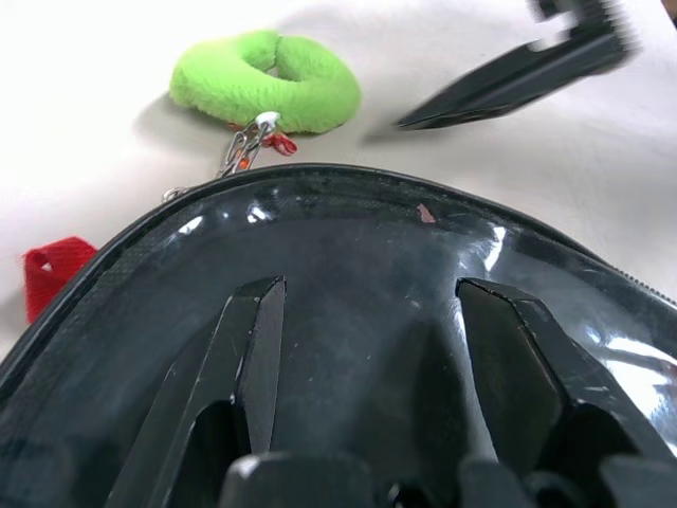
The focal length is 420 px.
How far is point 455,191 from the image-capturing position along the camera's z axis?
14.2 cm

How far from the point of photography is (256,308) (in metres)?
0.08

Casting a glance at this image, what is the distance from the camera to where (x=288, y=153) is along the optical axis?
0.545 ft

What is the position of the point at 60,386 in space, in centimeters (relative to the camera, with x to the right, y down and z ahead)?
(-5.5, 2.6, 8.2)

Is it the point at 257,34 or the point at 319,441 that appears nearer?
the point at 319,441

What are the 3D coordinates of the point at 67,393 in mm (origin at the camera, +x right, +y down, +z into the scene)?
(-54, 27, 82)

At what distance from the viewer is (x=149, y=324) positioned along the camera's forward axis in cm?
9.7

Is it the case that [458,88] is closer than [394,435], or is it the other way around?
[394,435]

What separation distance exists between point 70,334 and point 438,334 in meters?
0.09

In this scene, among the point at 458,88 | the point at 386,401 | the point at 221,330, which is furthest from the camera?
the point at 458,88

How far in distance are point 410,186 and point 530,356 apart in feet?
0.27

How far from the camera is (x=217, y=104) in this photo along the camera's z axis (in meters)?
0.16

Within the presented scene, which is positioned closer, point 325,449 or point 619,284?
point 325,449

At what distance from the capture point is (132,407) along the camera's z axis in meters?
0.09

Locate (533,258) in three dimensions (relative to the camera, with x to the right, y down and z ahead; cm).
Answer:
(6.4, 0.1, 13.6)

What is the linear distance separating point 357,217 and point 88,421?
88 millimetres

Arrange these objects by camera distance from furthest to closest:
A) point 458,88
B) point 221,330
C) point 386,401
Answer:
point 458,88 → point 386,401 → point 221,330

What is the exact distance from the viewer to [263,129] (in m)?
0.16

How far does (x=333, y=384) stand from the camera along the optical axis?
101mm

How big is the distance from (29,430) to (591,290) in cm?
15.0

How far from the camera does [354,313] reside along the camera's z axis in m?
0.12

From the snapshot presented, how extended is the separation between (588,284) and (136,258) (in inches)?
5.26

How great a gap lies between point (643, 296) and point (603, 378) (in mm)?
86
